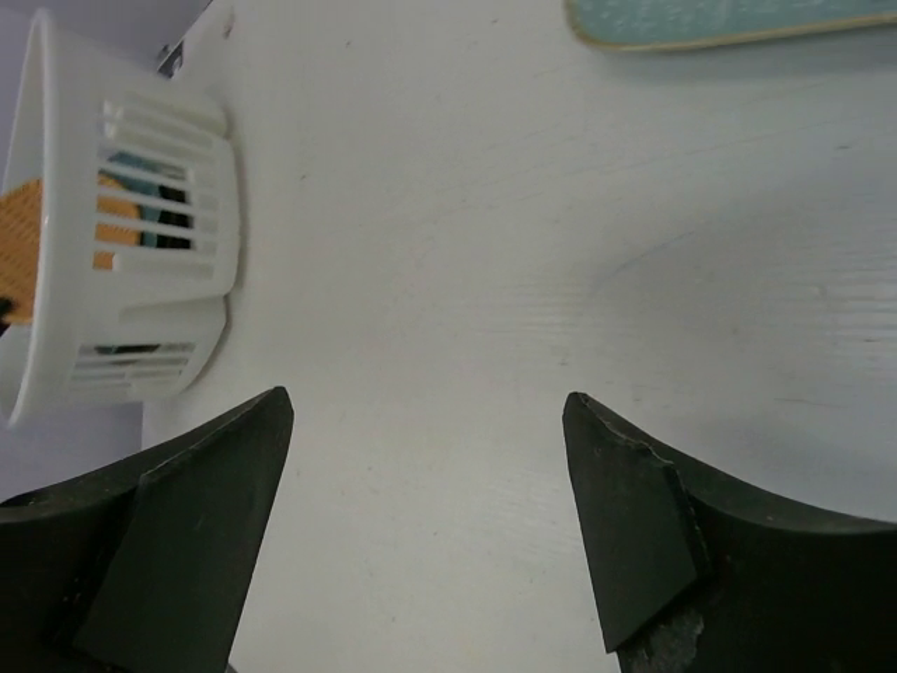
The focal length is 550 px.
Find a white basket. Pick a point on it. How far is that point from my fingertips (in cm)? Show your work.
Where the fingertips would meet: pixel (425, 406), depth: about 14.9 cm
White basket: pixel (126, 332), depth: about 47.2 cm
Forward = object depth - fingertip depth = 47.2 - 14.9 = 32.3 cm
Right of the fingertips: about -27.3 cm
Down from the fingertips: about -2.7 cm
Total distance = sqrt(forward^2 + right^2 + down^2) = sqrt(32.3^2 + (-27.3)^2 + (-2.7)^2) = 42.4 cm
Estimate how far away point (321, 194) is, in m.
0.425
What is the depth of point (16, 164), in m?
0.620
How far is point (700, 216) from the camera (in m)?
0.212
